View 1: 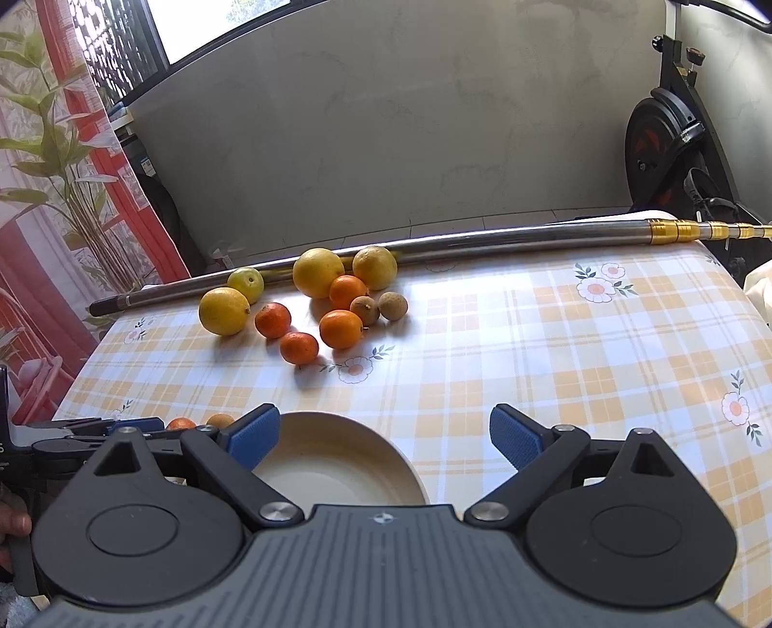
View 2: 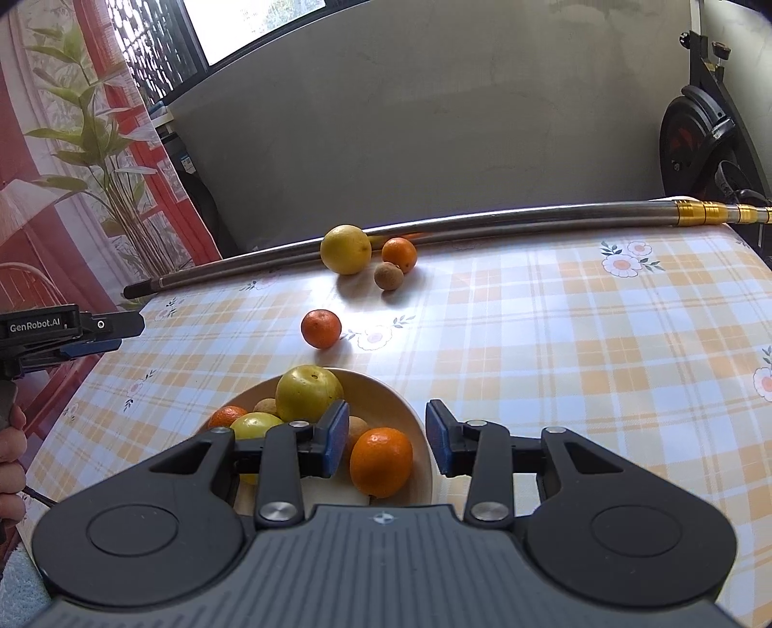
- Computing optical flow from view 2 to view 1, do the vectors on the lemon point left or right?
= left
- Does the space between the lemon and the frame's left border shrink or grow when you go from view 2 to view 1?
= shrink
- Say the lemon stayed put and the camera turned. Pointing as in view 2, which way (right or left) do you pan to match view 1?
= right
